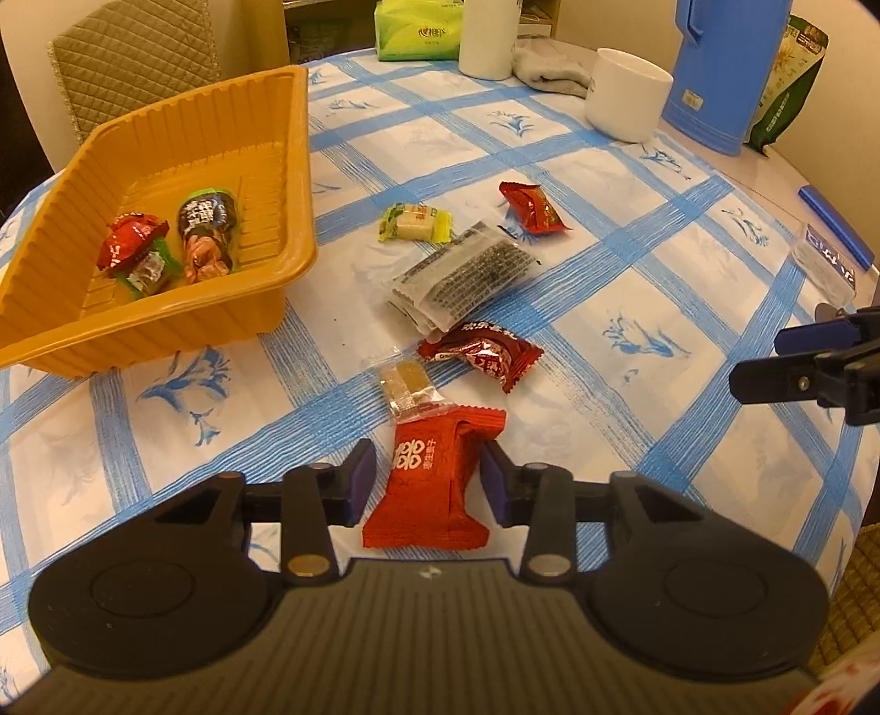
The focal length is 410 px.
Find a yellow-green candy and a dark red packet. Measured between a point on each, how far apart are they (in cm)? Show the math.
Yellow-green candy: pixel (416, 222), depth ≈ 24.2 cm
Dark red packet: pixel (484, 352), depth ≈ 18.3 cm
Gap in the image plane ≈ 8.5 cm
Depth gap = 24.2 - 18.3 = 5.9 cm
Total distance = sqrt(gap in the image plane^2 + depth gap^2) = sqrt(8.5^2 + 5.9^2) = 10.3 cm
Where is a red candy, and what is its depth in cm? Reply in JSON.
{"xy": [531, 209], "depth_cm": 24.9}
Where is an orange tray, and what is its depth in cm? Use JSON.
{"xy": [297, 164], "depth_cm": 18.5}
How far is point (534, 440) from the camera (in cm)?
18.1
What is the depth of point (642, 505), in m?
0.080
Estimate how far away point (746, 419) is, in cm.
18.7
